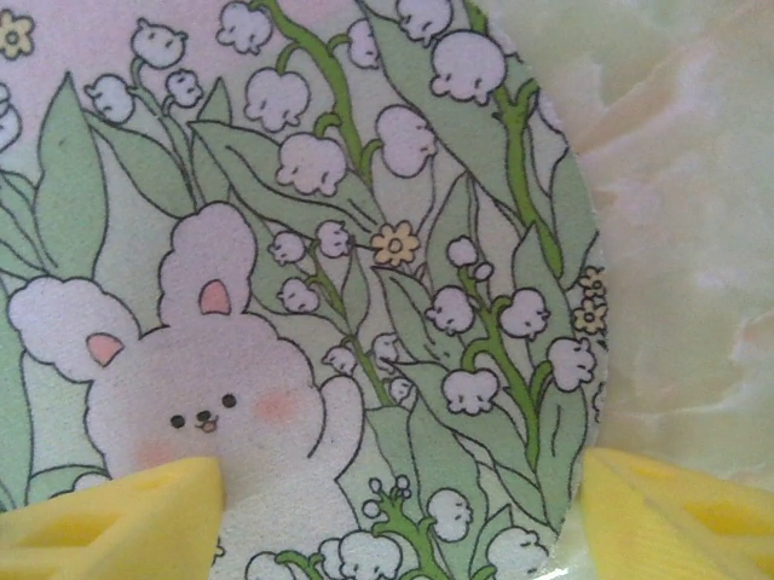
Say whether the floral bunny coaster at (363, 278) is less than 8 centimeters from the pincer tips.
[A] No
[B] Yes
B
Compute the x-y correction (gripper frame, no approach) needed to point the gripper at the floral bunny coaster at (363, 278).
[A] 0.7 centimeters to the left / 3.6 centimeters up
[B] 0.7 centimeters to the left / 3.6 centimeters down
A
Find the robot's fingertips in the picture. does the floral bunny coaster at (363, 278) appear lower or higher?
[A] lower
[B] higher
B
